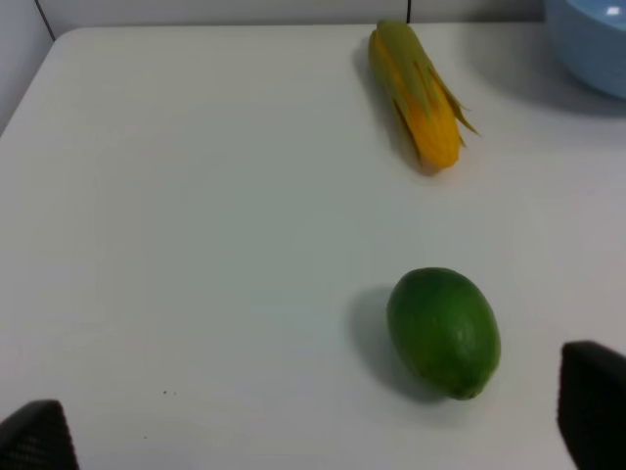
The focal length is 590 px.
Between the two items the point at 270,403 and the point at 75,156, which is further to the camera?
the point at 75,156

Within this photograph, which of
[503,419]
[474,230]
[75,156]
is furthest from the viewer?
[75,156]

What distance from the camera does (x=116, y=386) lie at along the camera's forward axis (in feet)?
1.339

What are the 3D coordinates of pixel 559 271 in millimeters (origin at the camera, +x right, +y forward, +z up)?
(187, 452, -30)

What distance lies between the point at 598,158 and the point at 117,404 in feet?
1.438

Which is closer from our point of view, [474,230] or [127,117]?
[474,230]

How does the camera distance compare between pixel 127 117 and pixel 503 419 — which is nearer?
pixel 503 419

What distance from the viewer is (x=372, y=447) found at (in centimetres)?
37.3

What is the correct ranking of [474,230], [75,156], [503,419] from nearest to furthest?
1. [503,419]
2. [474,230]
3. [75,156]

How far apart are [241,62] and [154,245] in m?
0.255

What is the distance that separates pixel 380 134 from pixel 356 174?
2.28 inches

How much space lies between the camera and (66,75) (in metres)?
0.645

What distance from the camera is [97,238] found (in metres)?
0.496

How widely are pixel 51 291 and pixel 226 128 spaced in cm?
22.0

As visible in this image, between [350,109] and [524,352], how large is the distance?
0.290m

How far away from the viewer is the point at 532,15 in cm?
64.8

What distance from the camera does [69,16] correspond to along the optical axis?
0.694 meters

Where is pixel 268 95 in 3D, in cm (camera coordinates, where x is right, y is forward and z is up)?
(-4.5, 60.8, 13.9)

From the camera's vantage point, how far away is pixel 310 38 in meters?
0.667

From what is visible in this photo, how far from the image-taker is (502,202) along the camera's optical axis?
0.500m

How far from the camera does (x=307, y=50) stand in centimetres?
65.4

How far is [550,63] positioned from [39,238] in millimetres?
514

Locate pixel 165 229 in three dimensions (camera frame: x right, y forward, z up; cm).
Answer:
(-12.2, 49.9, 0.1)
